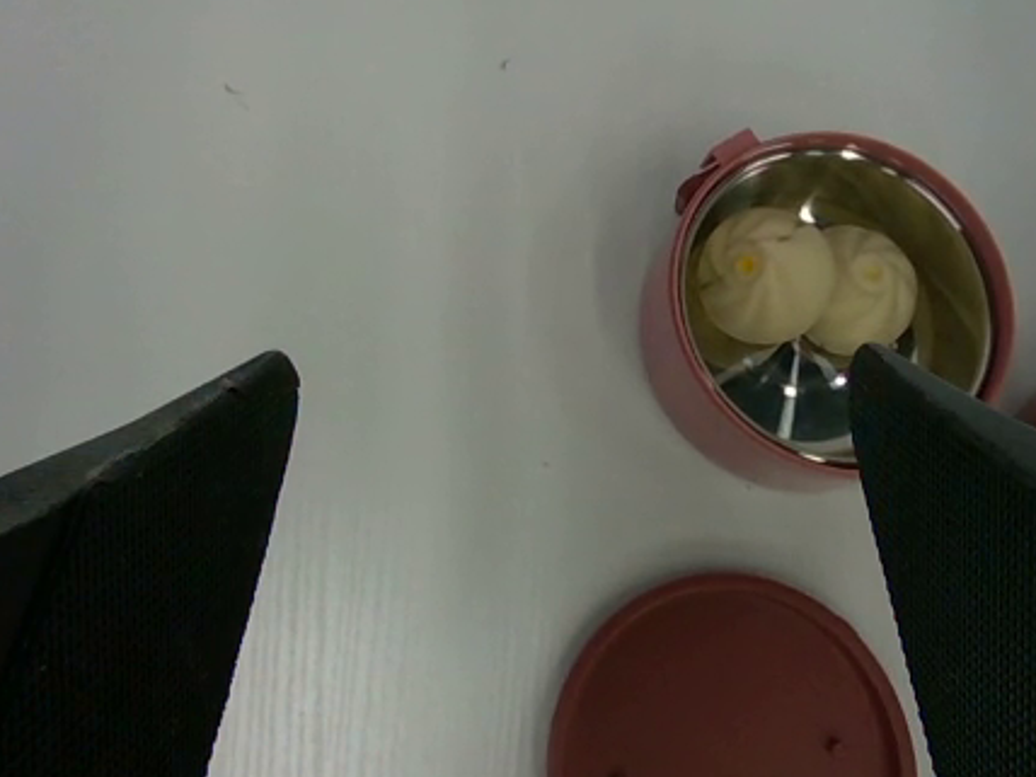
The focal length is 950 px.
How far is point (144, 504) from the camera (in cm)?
9.8
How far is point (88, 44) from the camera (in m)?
0.448
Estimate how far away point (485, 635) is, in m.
0.383
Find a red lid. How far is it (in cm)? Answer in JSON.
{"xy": [722, 693], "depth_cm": 38.0}
